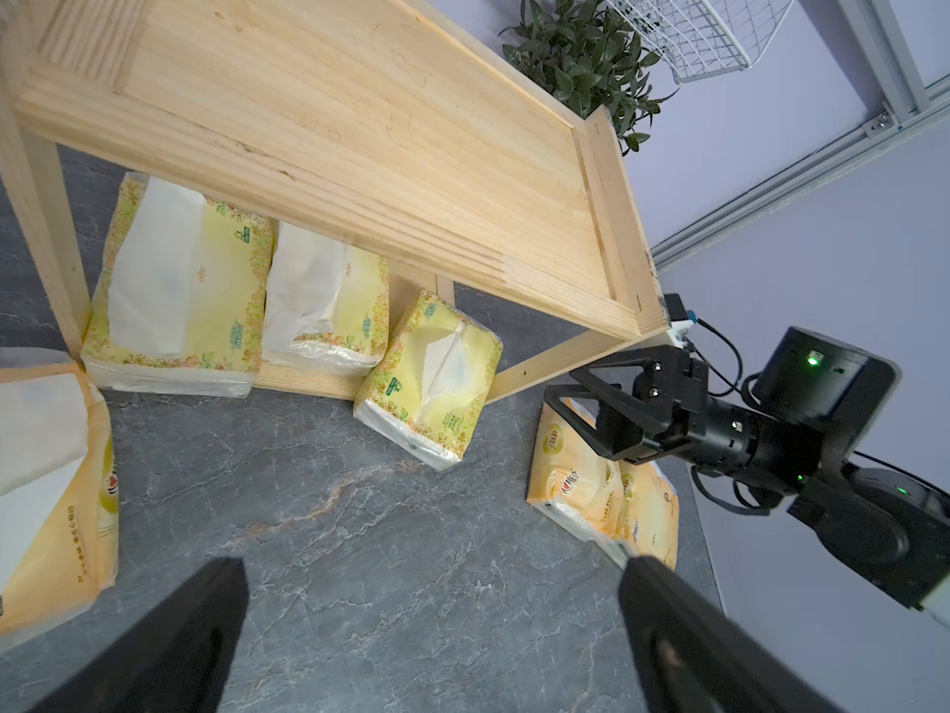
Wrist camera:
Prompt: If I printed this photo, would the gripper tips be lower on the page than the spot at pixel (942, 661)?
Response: no

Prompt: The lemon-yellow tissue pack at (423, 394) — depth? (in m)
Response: 0.33m

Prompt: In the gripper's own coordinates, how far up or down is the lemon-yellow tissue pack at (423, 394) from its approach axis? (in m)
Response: 0.09m down

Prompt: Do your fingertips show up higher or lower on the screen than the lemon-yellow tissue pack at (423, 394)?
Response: lower

